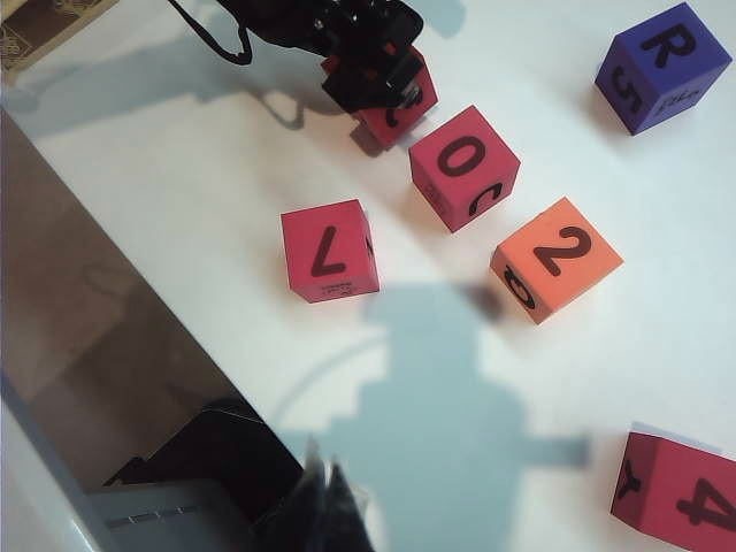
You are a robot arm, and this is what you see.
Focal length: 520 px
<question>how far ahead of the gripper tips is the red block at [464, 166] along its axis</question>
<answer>~25.0 cm</answer>
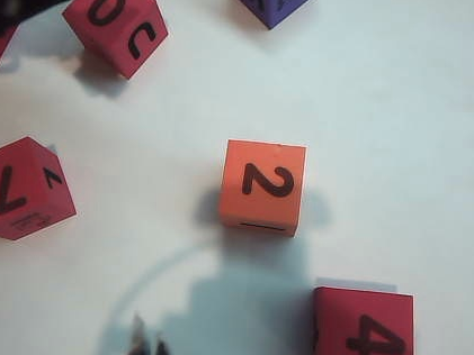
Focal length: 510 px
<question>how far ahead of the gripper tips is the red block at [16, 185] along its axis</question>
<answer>~21.5 cm</answer>
